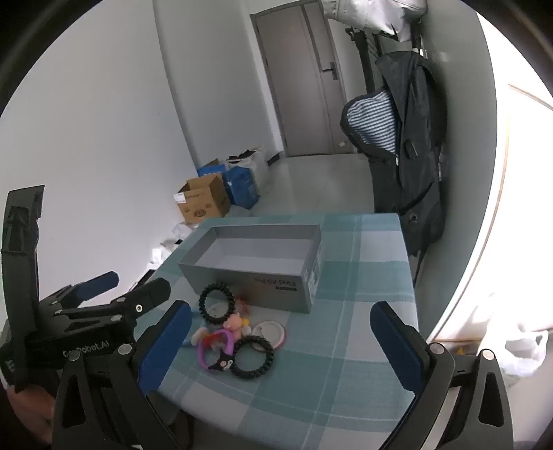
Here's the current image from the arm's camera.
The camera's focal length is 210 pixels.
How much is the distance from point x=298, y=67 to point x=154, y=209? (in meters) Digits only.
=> 2.079
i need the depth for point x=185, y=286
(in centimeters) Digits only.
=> 32.2
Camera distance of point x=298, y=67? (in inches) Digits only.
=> 70.1
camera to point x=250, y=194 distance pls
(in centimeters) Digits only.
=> 147.7
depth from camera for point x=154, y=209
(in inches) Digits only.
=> 41.4
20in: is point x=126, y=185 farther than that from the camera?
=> yes
